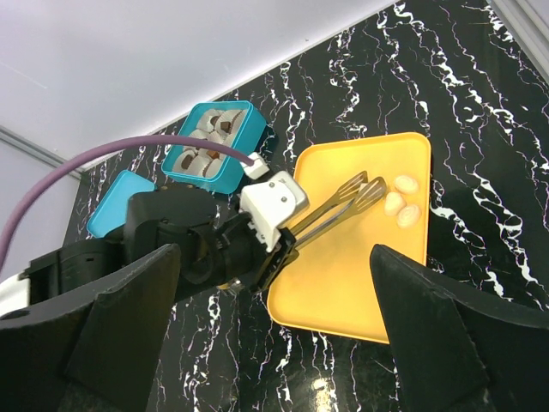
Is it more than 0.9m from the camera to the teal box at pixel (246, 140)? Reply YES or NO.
NO.
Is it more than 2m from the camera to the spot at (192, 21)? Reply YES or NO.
NO.
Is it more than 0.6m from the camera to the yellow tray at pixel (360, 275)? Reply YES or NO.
NO.
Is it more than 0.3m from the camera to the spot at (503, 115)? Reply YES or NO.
YES.
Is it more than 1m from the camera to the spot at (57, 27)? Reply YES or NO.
NO.
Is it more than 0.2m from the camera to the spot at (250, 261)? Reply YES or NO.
YES.
